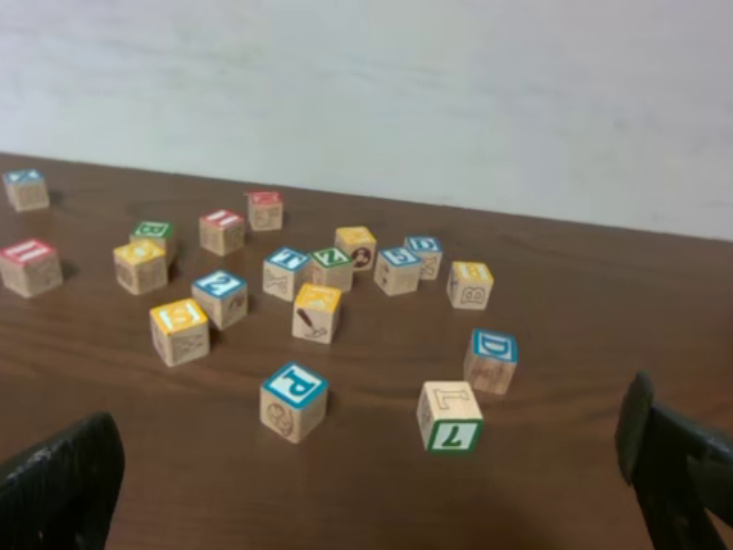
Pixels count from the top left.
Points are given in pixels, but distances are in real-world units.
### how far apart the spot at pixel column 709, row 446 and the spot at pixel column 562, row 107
Roughly 57.3 cm.

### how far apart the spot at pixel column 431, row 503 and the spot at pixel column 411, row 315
Roughly 17.4 cm.

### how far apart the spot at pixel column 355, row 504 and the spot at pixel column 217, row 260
Roughly 26.7 cm.

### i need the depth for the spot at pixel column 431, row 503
Estimated at 27.6 cm.

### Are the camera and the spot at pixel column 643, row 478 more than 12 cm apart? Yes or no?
no

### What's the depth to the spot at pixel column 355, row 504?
26.9 cm or so.

